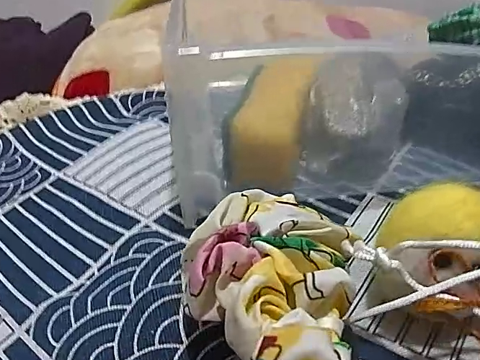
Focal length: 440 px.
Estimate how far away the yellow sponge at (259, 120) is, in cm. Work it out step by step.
Real size ≈ 2.8 cm
Opposite edges: (231, 115), (301, 128)
Size in the image = √((301 - 231)² + (128 - 115)²) = 71 px
Distance = focal length · real size / size in the image = 440 · 2.8 / 71 = 17.4 cm
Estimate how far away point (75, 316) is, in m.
0.144
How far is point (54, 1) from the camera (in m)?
1.177
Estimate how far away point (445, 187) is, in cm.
14.3
